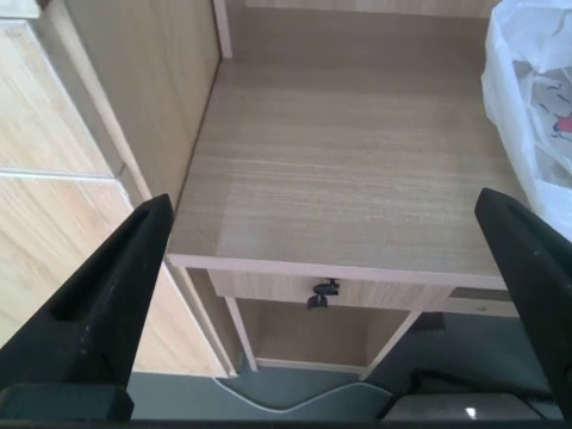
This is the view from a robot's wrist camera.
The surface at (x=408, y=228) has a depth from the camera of forty-two centimetres.
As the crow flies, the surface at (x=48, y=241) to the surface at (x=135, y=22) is twenty-four centimetres.
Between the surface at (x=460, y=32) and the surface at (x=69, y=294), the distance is seventy-two centimetres.
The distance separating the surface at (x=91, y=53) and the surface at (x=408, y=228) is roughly thirty-three centimetres.
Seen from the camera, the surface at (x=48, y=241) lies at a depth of forty centimetres.
